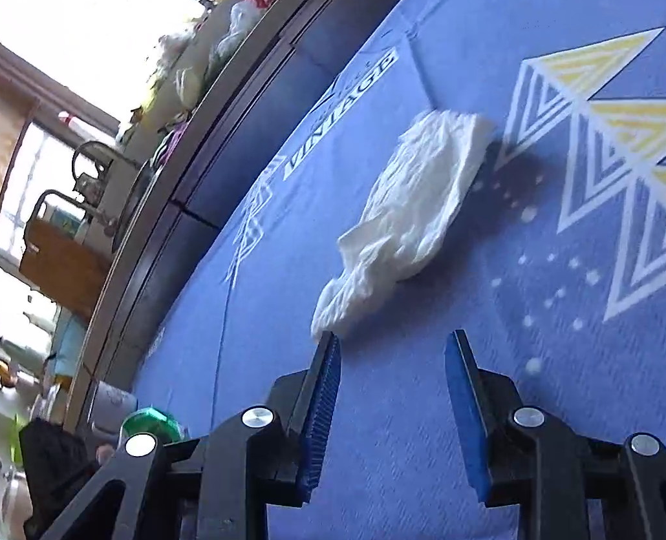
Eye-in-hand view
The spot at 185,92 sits 102.4 cm from the camera.
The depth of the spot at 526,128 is 14.6 cm.
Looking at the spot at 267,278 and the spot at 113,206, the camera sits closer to the spot at 267,278.
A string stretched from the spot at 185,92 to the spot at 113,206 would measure 45.8 cm.
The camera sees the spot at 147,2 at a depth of 100.8 cm.
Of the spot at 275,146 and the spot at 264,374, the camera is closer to the spot at 264,374.
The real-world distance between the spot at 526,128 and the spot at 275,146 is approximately 65.9 cm.
